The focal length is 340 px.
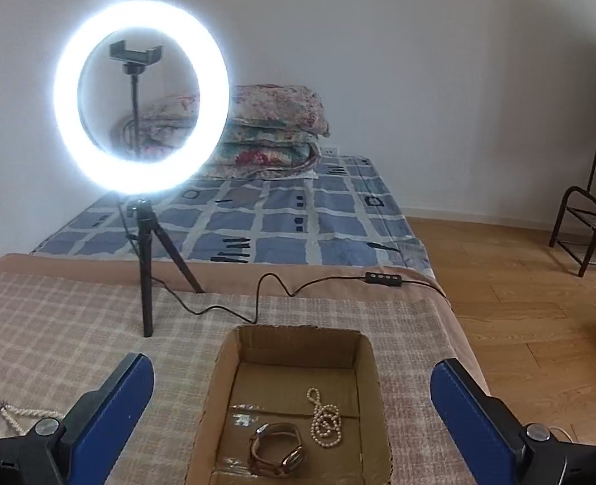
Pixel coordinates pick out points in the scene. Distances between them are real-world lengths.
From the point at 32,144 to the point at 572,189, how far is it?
7.335 ft

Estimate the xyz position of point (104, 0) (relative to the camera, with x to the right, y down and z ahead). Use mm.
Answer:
(-678, -877, 856)

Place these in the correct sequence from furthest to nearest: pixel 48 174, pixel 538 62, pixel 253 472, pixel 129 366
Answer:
pixel 538 62 → pixel 48 174 → pixel 253 472 → pixel 129 366

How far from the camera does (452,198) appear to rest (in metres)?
1.73

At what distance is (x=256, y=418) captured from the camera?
35.7 cm

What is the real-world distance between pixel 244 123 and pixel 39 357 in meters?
0.95

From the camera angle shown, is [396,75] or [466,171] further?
[466,171]

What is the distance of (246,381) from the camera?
1.329 ft

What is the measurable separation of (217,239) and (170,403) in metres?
0.48

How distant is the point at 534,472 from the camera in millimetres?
48

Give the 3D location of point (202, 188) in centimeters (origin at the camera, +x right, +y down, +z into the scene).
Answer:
(-32.1, -18.2, 112.2)

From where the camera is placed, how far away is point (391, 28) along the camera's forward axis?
1357 millimetres

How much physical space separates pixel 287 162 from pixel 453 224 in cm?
105.4

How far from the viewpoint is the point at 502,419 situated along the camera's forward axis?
0.07 meters

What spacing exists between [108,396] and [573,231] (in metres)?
2.38

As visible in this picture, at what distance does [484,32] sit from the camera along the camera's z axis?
1301 millimetres

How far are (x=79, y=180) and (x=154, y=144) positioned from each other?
1.013ft

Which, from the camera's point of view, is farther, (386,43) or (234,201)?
(386,43)

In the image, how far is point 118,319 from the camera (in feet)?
1.64

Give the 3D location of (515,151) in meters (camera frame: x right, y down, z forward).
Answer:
(1.194, -0.506, 1.569)

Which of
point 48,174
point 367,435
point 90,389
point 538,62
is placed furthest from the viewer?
point 538,62

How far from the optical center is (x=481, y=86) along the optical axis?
1.44 meters
